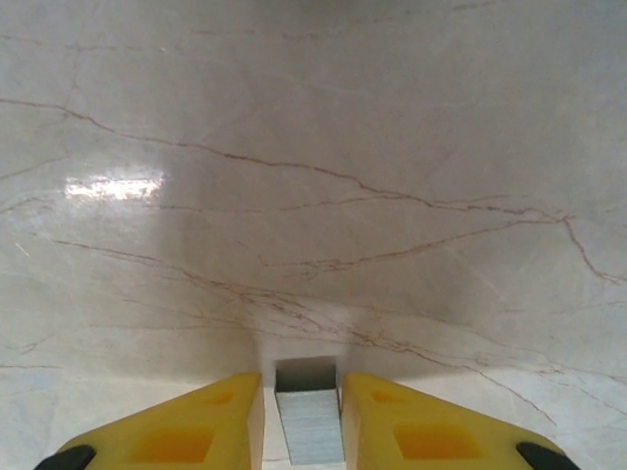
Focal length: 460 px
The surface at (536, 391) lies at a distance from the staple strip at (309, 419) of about 49mm.
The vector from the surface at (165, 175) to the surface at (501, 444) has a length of 61mm.
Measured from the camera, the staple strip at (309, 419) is 99mm away.
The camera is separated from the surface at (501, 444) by 64mm.
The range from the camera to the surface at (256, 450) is 81mm.
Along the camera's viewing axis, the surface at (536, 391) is 101mm out.
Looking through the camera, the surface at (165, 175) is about 69mm away.
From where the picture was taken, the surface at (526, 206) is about 74mm away.
